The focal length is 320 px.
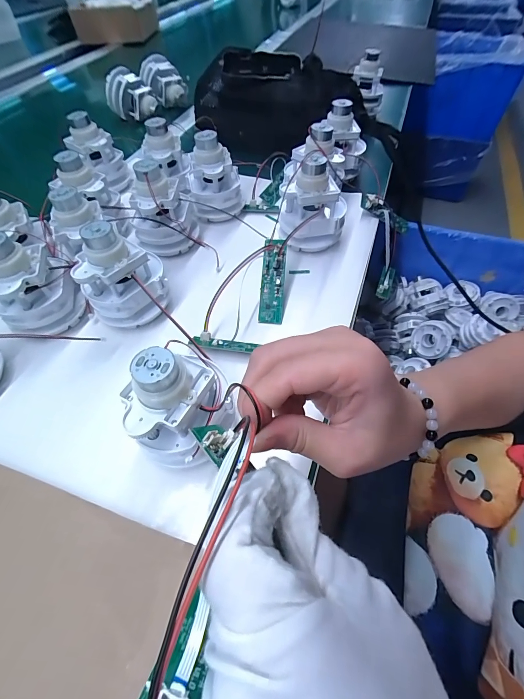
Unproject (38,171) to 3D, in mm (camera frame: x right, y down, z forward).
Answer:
(-934, -742, 1335)

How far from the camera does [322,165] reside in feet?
0.984

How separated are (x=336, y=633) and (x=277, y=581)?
17mm

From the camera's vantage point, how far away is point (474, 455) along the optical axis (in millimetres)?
261

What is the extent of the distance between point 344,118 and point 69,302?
0.375 meters

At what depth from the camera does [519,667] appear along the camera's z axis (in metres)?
0.177

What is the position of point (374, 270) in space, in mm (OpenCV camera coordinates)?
(254, -179, 721)

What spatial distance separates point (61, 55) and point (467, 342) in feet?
4.410

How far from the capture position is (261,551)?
0.083 m

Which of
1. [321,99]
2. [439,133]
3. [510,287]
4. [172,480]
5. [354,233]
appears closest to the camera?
[172,480]

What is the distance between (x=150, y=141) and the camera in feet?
1.198

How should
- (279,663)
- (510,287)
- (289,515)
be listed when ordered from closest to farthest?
(279,663) → (289,515) → (510,287)

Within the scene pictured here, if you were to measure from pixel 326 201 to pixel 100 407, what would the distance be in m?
0.281

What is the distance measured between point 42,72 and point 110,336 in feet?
4.054

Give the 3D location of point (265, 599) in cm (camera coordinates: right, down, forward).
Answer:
(0.1, 5.8, 7.5)

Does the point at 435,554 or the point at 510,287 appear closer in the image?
the point at 435,554

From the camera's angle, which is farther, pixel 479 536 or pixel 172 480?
pixel 479 536

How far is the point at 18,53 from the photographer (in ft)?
3.456

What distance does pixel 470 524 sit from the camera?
0.829 feet

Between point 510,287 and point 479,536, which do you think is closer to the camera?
point 479,536

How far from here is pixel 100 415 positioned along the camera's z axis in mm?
259

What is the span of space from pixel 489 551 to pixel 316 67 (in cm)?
57.7

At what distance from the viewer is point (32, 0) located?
133.6 cm
